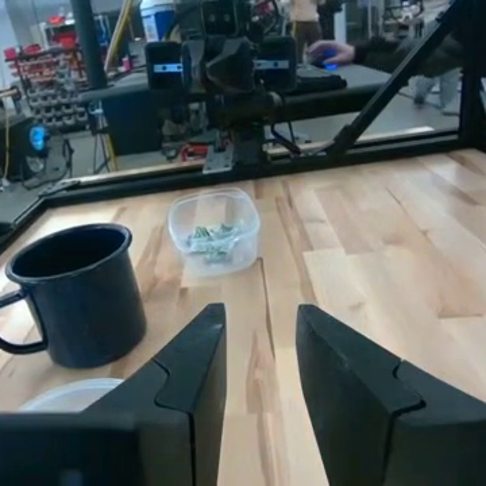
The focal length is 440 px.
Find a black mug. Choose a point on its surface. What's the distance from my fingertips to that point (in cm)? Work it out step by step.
Where the fingertips would meet: at (263, 323), depth ~ 11.0 cm
Black mug: at (97, 292), depth ~ 27.9 cm
Ahead = object depth - fingertip depth = 27.9 - 11.0 = 16.9 cm
Right of the fingertips ~ -9.0 cm
Down from the fingertips ~ 1.0 cm
Straight-line distance = sqrt(ahead**2 + right**2 + down**2) = sqrt(16.9**2 + (-9.0)**2 + 1.0**2) = 19.2 cm
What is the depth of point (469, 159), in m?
0.478
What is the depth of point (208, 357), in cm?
7.6
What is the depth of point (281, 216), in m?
0.441
